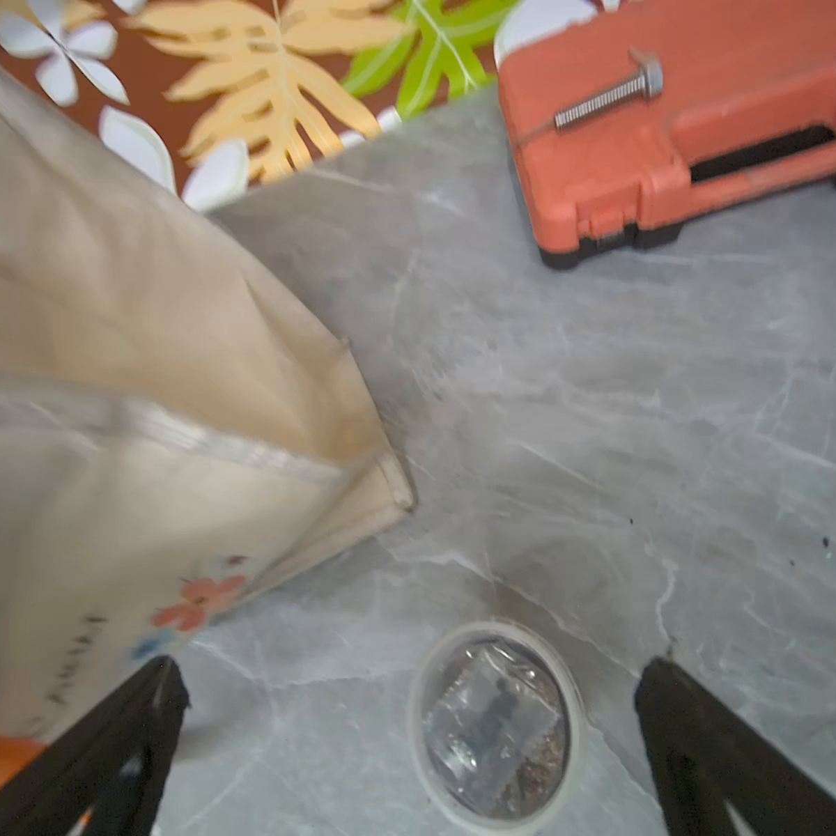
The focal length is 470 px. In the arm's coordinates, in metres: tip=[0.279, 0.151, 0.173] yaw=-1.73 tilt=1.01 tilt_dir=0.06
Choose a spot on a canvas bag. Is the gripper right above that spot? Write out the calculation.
Canvas bag: at (170, 457)
Where the gripper would land: (500, 693)
Gap right in the image ≈ -0.080 m
Gap up in the image ≈ 0.058 m
Image right, in the arm's axes = (cos(yaw), sin(yaw)) = (cos(-1.73), sin(-1.73)) = (-0.159, -0.987)
Image up, in the arm's axes = (-sin(yaw), cos(yaw)) = (0.987, -0.159)
Move = gap right · image right + gap up · image up = -0.080 · (-0.159, -0.987) + 0.058 · (0.987, -0.159) = (0.070, 0.070) m
New position = tip + move = (0.279, 0.151) + (0.070, 0.070) = (0.349, 0.221) m
Length of the move = √(0.070² + 0.070²) = 0.099 m
Lined up (within 0.02 m)? 0.099 ≥ 0.02, so no
